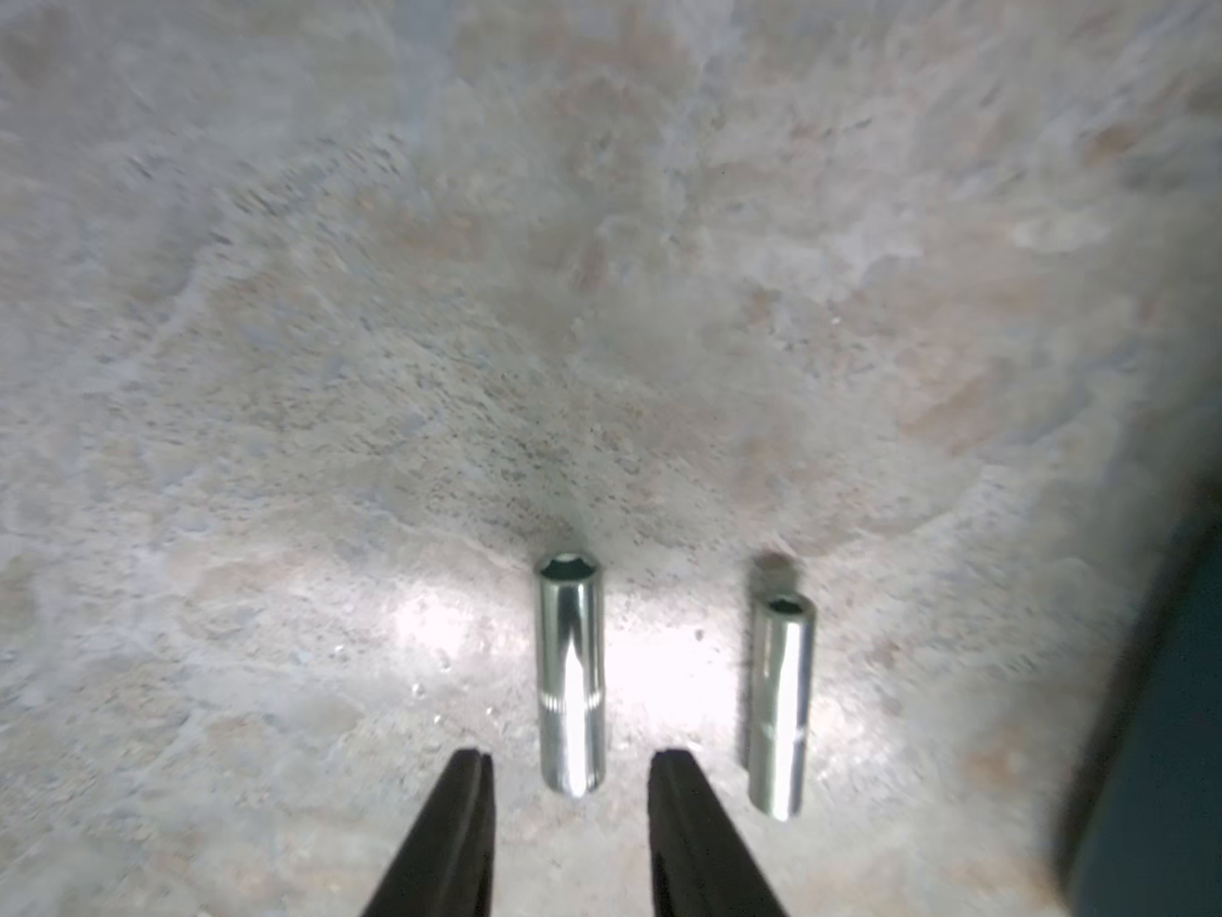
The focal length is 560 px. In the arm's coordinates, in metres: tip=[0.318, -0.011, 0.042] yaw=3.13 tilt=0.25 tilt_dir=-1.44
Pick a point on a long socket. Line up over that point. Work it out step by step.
Long socket: pixel (570, 672)
Where the gripper would land: (576, 676)
Error right in the image ~ -0.002 m
Error up in the image ~ 0.001 m
Image right, in the arm's axes = (cos(yaw), sin(yaw)) = (cos(3.13), sin(3.13)) = (-1.000, 0.012)
Image up, in the arm's axes = (-sin(yaw), cos(yaw)) = (-0.012, -1.000)
Move = error right * image right + error up * image up = -0.002 * (-1.000, 0.012) + 0.001 * (-0.012, -1.000) = (0.002, -0.001) m
Target = tip + move = (0.318, -0.011) + (0.002, -0.001) = (0.320, -0.012) m
Distance to move = sqrt(0.002**2 + (-0.001)**2) = 0.002 m
Lined up to begin with (within 0.02 m)? 0.002 < 0.02, so yes
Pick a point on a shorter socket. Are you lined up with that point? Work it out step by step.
Shorter socket: pixel (781, 705)
Where the gripper would land: (576, 676)
Error right in the image ~ 0.042 m
Error up in the image ~ -0.003 m
Image right, in the arm's axes = (cos(yaw), sin(yaw)) = (cos(3.13), sin(3.13)) = (-1.000, 0.012)
Image up, in the arm's axes = (-sin(yaw), cos(yaw)) = (-0.012, -1.000)
Move = error right * image right + error up * image up = 0.042 * (-1.000, 0.012) + (-0.003) * (-0.012, -1.000) = (-0.042, 0.004) m
Target = tip + move = (0.318, -0.011) + (-0.042, 0.004) = (0.276, -0.007) m
Distance to move = sqrt((-0.042)**2 + 0.004**2) = 0.042 m
Lined up (within 0.02 m)? 0.042 >= 0.02, so no
